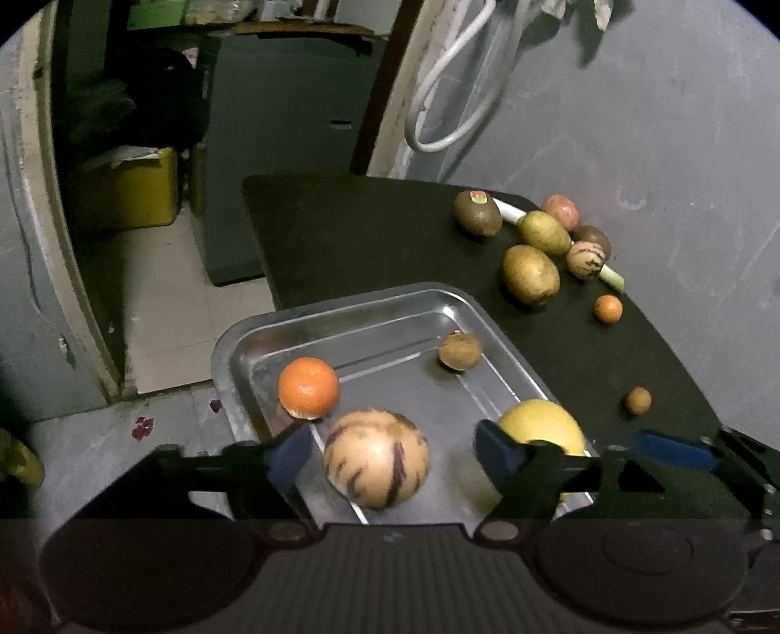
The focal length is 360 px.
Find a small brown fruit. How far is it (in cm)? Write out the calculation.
Position in the image: (459, 349)
Edge pixels: (438, 347), (482, 356)
Size in the image = √((482 - 438)² + (356 - 347)²) = 45 px
Physical size ≈ 3.1 cm
Depth = focal length × physical size / size in the image = 360 × 3.1 / 45 = 24.8 cm
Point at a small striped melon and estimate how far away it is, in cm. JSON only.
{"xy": [585, 260], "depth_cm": 39.2}
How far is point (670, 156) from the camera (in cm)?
34.7
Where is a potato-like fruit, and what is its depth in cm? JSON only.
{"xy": [530, 274], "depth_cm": 30.2}
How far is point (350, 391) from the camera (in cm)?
21.8
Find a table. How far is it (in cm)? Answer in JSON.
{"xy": [365, 228], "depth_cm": 34.1}
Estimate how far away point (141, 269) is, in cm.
111.9
